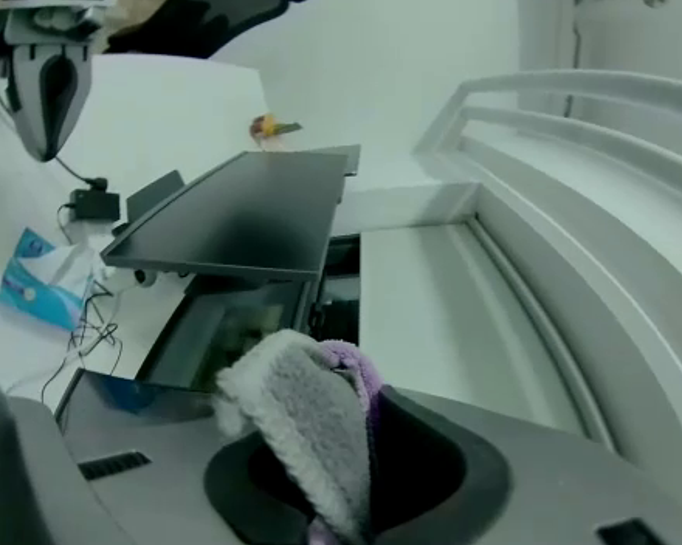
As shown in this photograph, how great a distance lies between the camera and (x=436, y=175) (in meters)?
1.163

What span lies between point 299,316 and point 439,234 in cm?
77.4

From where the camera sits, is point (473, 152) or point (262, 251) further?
point (473, 152)

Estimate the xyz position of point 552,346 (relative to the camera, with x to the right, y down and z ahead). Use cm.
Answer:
(61.7, 22.0, 51.6)

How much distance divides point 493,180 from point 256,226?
4.015 feet

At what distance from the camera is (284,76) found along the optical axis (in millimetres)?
1458

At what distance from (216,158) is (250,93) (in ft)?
1.745

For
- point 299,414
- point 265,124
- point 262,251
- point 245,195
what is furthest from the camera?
point 265,124

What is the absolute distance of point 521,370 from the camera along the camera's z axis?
0.516m

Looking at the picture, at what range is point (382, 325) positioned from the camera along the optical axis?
73.7 centimetres

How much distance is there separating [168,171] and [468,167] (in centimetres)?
146.3

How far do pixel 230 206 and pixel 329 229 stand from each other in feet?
0.610

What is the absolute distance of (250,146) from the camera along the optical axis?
97.9 centimetres

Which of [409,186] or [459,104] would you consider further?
[459,104]

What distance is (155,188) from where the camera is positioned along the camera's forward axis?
1.574ft

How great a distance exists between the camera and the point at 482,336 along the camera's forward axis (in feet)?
2.066

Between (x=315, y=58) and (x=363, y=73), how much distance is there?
37.4 cm

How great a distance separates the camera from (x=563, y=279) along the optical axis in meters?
0.526

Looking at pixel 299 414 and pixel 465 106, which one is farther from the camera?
pixel 465 106

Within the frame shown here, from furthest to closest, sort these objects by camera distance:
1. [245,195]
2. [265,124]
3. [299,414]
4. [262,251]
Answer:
[265,124]
[245,195]
[262,251]
[299,414]

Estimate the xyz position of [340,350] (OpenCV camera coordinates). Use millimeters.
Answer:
(-1, 37, 108)

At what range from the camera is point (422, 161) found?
143.4 cm

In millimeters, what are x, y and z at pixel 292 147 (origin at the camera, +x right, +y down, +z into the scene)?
(-412, -1017, 1785)
